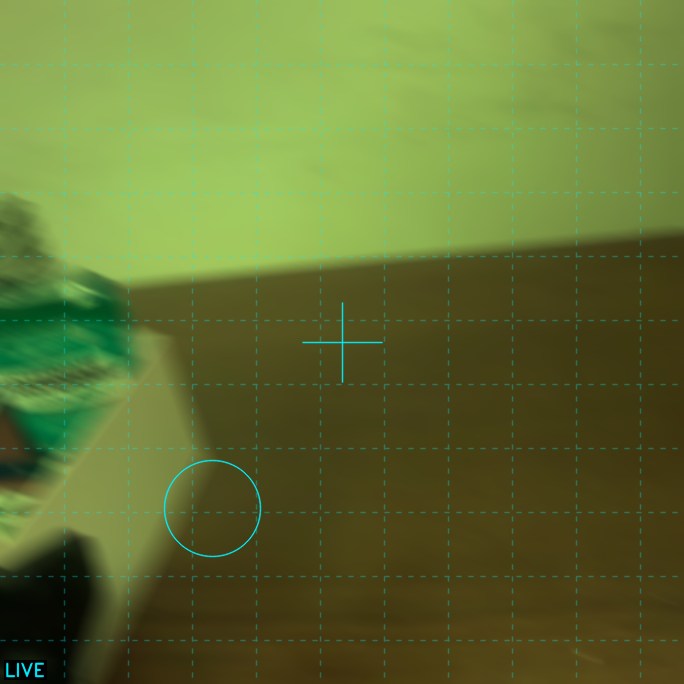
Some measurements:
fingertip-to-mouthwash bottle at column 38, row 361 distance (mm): 278
